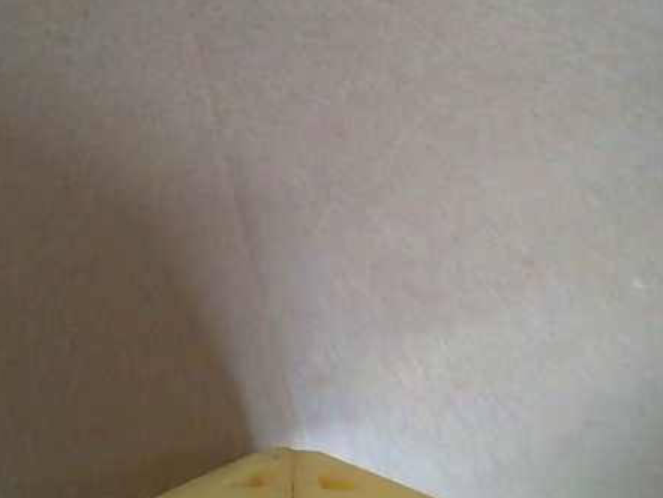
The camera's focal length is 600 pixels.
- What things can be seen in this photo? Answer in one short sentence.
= A plain greyish-beige surface with a faint crease, and yellow gripper tips at the bottom edge.
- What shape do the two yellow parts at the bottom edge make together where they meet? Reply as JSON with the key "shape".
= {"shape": "a wide, shallow peak, like a triangle"}
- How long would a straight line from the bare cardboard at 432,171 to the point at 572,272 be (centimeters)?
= 4.6
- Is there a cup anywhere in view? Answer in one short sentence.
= No, there is no cup in view.
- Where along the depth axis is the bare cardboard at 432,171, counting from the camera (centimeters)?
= 11.7
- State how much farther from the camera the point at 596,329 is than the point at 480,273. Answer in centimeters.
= 2.0
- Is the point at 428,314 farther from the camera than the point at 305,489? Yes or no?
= Yes.
